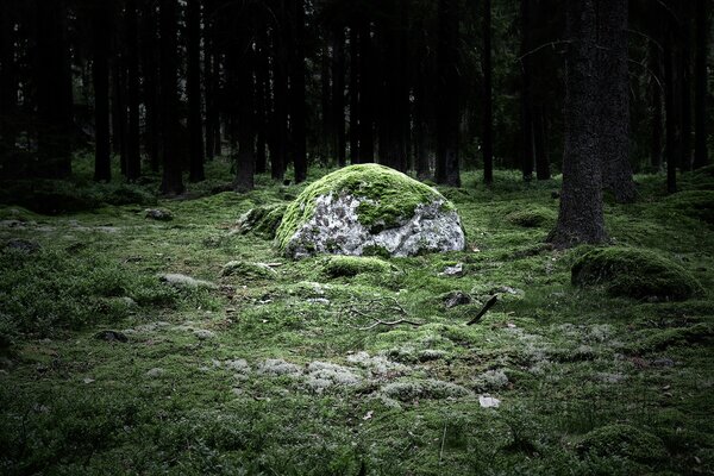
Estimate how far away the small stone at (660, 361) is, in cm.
567.2
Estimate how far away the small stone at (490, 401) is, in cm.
503.7
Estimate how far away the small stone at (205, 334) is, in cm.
688.1
